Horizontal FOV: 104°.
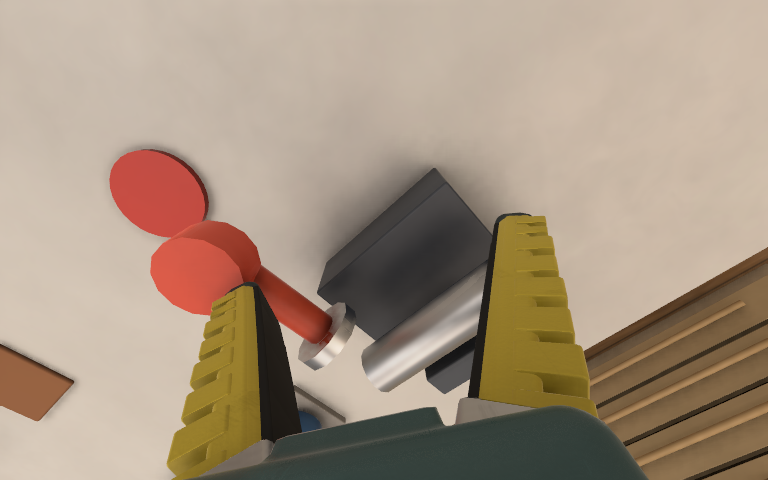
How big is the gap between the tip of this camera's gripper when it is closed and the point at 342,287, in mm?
88

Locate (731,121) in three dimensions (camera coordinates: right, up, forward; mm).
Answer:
(257, 88, 222)

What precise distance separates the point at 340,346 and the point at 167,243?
102mm

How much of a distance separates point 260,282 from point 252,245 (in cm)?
2.1

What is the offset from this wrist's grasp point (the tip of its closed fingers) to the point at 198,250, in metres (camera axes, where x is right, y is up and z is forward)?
(-0.083, 0.012, -0.001)

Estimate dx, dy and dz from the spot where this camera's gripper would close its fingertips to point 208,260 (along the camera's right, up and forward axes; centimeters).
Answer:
(-8.0, 0.7, 0.1)

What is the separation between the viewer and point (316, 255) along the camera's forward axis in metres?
0.264

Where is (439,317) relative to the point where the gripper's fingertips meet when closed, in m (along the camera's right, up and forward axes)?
(0.032, -0.026, 0.025)

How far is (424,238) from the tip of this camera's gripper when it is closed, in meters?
0.074

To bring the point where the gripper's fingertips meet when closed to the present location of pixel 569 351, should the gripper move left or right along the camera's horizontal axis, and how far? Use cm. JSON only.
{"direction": "right", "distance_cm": 4.0}

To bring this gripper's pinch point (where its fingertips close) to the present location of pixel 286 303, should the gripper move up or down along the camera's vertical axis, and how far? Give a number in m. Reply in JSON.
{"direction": "down", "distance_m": 0.020}

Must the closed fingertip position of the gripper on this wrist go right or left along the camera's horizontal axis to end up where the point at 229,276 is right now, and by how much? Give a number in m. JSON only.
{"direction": "left", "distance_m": 0.072}

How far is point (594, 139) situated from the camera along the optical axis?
8.88 inches

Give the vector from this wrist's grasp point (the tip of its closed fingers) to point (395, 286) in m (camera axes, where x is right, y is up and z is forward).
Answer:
(0.011, -0.018, 0.082)

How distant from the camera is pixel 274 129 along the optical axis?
219mm

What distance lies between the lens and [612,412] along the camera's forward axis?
127.2 cm

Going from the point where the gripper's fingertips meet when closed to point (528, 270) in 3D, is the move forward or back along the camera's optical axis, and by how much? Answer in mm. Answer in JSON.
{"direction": "back", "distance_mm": 51}

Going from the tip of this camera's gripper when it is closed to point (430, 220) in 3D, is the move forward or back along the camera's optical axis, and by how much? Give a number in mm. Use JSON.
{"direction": "forward", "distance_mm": 60}

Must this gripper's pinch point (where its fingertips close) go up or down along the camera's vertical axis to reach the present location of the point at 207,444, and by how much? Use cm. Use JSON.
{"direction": "down", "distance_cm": 2.9}
